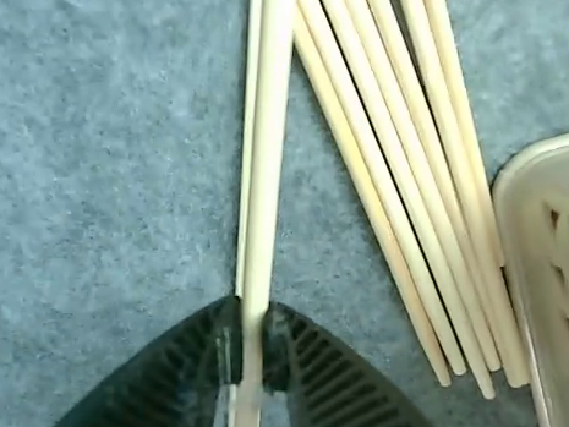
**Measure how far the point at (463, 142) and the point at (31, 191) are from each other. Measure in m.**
roughly 0.133 meters

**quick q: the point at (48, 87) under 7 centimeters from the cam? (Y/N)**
N

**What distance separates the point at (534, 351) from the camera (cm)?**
roughly 18.3 centimeters

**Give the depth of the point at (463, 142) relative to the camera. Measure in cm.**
roughly 16.7 centimeters

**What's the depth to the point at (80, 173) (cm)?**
roughly 17.0 centimeters

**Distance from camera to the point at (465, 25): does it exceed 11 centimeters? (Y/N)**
Y

